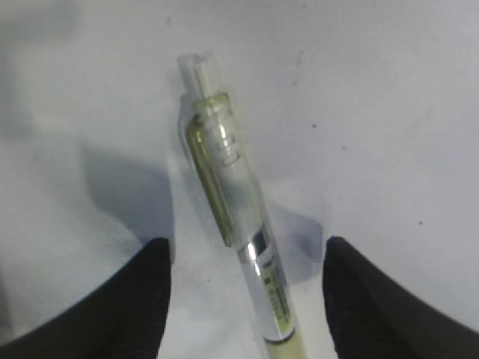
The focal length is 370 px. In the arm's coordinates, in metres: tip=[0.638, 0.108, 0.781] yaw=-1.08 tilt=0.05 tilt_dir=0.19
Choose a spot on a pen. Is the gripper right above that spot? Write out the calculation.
Pen: at (236, 217)
Going straight down, the gripper lands at: (247, 264)
Error right in the image ≈ -0.004 m
Error up in the image ≈ 0.019 m
Image right, in the arm's axes = (cos(yaw), sin(yaw)) = (cos(-1.08), sin(-1.08)) = (0.471, -0.882)
Image up, in the arm's axes = (-sin(yaw), cos(yaw)) = (0.882, 0.471)
Move = error right · image right + error up · image up = -0.004 · (0.471, -0.882) + 0.019 · (0.882, 0.471) = (0.015, 0.012) m
Goal = tip + move = (0.638, 0.108) + (0.015, 0.012) = (0.653, 0.120) m
Distance to move = √(0.015² + 0.012²) = 0.019 m
Lined up (within 0.02 m)? 0.019 < 0.02, so yes
